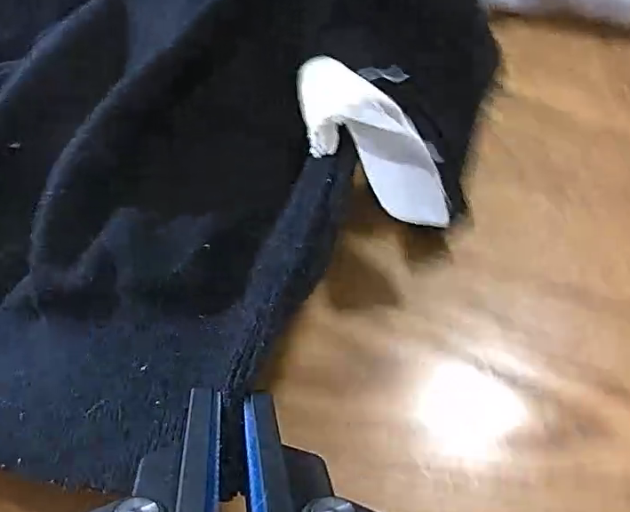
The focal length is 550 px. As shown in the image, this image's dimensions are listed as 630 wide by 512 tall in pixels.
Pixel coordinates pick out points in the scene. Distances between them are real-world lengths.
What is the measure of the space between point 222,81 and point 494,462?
0.633ft

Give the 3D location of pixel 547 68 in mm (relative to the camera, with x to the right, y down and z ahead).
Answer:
(138, -106, 285)

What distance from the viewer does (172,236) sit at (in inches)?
8.27

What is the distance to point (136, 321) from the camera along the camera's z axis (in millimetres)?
196

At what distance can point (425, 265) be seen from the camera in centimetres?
23.2

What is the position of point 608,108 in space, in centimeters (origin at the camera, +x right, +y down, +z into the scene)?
(16.8, -8.1, 26.9)

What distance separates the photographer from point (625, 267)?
0.225 metres

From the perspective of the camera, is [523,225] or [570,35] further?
[570,35]

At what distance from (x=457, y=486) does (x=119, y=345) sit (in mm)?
137

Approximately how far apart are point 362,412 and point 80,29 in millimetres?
228

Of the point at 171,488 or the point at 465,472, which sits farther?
the point at 465,472

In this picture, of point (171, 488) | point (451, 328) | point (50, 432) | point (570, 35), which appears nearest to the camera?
point (171, 488)

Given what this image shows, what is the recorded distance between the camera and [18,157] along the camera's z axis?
23.1cm

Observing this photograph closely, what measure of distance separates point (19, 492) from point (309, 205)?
164mm

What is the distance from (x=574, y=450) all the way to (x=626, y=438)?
0.085ft

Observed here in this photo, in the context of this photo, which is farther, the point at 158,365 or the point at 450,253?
the point at 450,253

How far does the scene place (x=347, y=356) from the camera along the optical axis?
214 mm

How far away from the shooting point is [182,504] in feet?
0.267

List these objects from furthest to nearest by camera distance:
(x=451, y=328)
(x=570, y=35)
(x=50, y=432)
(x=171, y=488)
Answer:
(x=570, y=35), (x=451, y=328), (x=50, y=432), (x=171, y=488)

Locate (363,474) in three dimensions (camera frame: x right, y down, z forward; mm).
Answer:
(20, 80, 192)

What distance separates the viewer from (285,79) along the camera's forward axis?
0.228 meters

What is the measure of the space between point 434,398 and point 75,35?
0.240 meters

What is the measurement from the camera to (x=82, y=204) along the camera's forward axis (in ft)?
0.693
